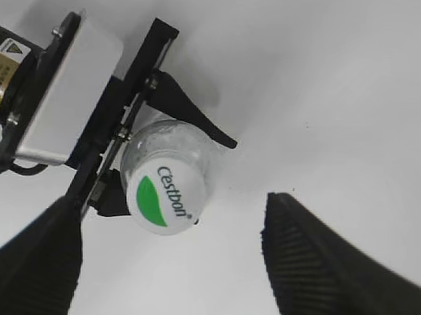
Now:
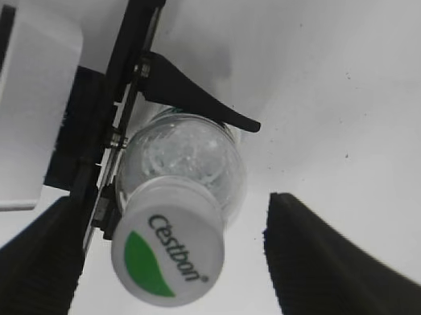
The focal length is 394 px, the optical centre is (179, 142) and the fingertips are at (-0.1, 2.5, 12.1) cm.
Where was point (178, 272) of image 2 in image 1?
[172, 208]
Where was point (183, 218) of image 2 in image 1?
[181, 172]
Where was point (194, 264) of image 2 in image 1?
[183, 205]
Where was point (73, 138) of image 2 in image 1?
[93, 124]
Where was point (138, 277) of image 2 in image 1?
[144, 210]
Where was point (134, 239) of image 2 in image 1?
[145, 182]
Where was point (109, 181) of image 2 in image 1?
[108, 170]
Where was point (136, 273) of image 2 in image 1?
[143, 207]
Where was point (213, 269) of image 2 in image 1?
[196, 211]
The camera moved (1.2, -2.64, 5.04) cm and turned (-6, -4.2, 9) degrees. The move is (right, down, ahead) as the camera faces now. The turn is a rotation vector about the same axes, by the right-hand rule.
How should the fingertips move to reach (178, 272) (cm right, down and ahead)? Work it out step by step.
Same point in image 1: (172, 208)
Lens distortion: small
With the camera's turn undone = (172, 208) rotated by (6, 4.2, -9) degrees = (208, 164)
Parallax in y = 164 - 272 = -108 px
Pixels from centre = 164 - 142 = 22 px
Depth = (focal length × move down - pixels from centre × move ahead) / parallax = (394 × (-2.64) - 22 × 5.04) / (-108) = (-1040.16 - 110.88) / (-108) = -1151.04 / (-108) = 10.7 cm
Right of the camera = (x - centre x) × depth / focal length = (178 - 179) × 10.7 / 394 = 0.0 cm
Down from the camera = (y - centre y) × depth / focal length = (272 - 142) × 10.7 / 394 = 3.5 cm
Offset = (right, down, depth) - fingertips = (0.0, 3.5, 10.7) - (-0.1, 2.5, 12.1) = (0.1, 1.0, -1.4) cm
Between the fingers? yes
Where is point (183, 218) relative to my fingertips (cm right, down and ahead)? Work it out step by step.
Same point in image 1: (181, 172)
Lens distortion: small
With the camera's turn undone = (181, 172) rotated by (6, 4.2, -9) degrees = (211, 128)
Parallax in y = 128 - 218 = -90 px
Pixels from centre = 128 - 142 = -14 px
Depth = (focal length × move down - pixels from centre × move ahead) / parallax = (394 × (-2.64) - (-14) × 5.04) / (-90) = (-1040.16 - (-70.56)) / (-90) = -969.6 / (-90) = 10.8 cm
Right of the camera = (x - centre x) × depth / focal length = (183 - 179) × 10.8 / 394 = 0.1 cm
Down from the camera = (y - centre y) × depth / focal length = (218 - 142) × 10.8 / 394 = 2.1 cm
Offset = (right, down, depth) - fingertips = (0.1, 2.1, 10.8) - (-0.1, 2.5, 12.1) = (0.2, -0.4, -1.3) cm
Between the fingers? yes
